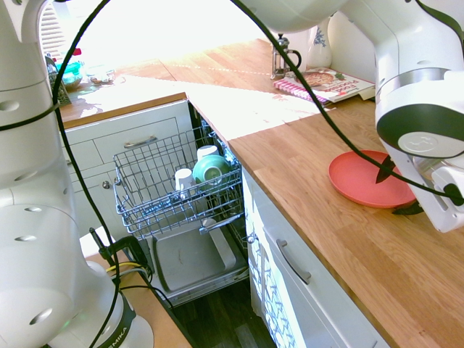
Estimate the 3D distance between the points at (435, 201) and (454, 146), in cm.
15.8
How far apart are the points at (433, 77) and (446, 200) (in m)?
0.211
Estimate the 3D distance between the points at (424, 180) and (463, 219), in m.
0.078
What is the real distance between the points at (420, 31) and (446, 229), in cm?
29.0
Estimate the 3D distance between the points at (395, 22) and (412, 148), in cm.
15.2
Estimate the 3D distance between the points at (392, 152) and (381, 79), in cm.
19.5
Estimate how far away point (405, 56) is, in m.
0.333
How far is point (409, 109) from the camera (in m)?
0.305
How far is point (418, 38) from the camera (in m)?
0.334
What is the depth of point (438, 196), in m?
0.432
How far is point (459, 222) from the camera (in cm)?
40.1
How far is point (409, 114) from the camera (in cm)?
30.6
